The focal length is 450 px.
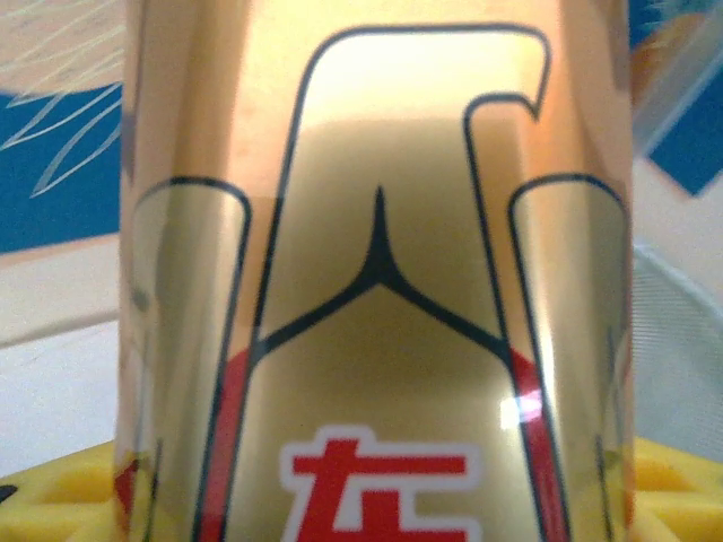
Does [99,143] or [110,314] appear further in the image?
[110,314]

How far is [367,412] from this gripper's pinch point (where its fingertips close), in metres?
0.038

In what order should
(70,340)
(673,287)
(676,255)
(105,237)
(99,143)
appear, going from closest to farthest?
(673,287), (99,143), (105,237), (70,340), (676,255)

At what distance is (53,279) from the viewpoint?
427mm

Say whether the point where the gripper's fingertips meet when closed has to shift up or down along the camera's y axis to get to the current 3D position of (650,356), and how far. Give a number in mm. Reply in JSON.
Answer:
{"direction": "down", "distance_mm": 25}

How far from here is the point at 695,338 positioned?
0.285 metres

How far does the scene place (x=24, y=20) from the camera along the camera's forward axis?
0.267 meters

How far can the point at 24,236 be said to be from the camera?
377mm

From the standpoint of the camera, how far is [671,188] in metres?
0.648

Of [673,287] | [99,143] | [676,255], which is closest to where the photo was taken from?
[673,287]

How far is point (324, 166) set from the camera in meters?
0.062

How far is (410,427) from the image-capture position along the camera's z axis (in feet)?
0.192

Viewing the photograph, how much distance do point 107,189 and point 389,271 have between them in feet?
1.287

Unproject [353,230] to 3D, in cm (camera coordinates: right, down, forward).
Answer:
(-0.1, -0.5, 6.1)

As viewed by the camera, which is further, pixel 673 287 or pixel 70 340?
pixel 70 340

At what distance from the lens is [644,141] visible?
660mm

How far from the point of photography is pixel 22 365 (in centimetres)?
45.1

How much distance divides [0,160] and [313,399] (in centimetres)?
38.2

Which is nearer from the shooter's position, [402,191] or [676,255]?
[402,191]

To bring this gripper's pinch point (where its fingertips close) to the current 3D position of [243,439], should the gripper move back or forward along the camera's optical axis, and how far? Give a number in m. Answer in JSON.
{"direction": "back", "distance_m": 0.035}

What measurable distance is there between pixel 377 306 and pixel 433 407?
0.015m

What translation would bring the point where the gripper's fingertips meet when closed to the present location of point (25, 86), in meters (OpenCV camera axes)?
(-0.226, -0.157, 0.199)

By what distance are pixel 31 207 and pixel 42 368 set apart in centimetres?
18.7

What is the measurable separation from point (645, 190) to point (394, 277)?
0.767 meters

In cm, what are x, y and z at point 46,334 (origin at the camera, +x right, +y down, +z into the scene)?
(-34.3, 7.0, 47.9)

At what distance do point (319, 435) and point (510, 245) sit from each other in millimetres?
37

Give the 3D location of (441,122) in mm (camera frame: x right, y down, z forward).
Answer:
(11, -21, 63)
